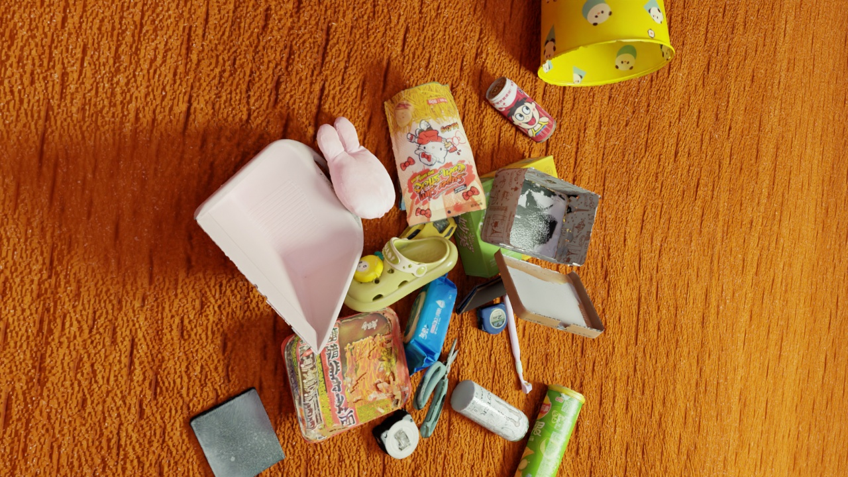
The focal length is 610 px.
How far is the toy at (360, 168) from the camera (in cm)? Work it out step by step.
Edge pixels: (335, 119), (383, 215)
Actual size across the view ≈ 16.0 cm
Size in pixels = sqrt((383 - 335)^2 + (215 - 119)^2) = 107 px
Distance = focal length * actual size / size in pixels = 610 * 16.0 / 107 = 91.2 cm
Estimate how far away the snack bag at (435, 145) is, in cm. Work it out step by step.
Edge pixels: (416, 86), (448, 217)
Actual size across the view ≈ 21.1 cm
Size in pixels = sqrt((448 - 416)^2 + (217 - 86)^2) = 135 px
Distance = focal length * actual size / size in pixels = 610 * 21.1 / 135 = 95.3 cm
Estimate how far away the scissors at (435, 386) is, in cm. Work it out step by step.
Edge pixels: (455, 339), (427, 437)
Actual size across the view ≈ 16.5 cm
Size in pixels = sqrt((455 - 427)^2 + (437 - 339)^2) = 102 px
Distance = focal length * actual size / size in pixels = 610 * 16.5 / 102 = 98.7 cm
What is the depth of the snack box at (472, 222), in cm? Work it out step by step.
Edge pixels: (525, 158), (484, 278)
Actual size across the view ≈ 22.1 cm
Size in pixels = sqrt((525 - 484)^2 + (278 - 158)^2) = 127 px
Distance = focal length * actual size / size in pixels = 610 * 22.1 / 127 = 106.1 cm
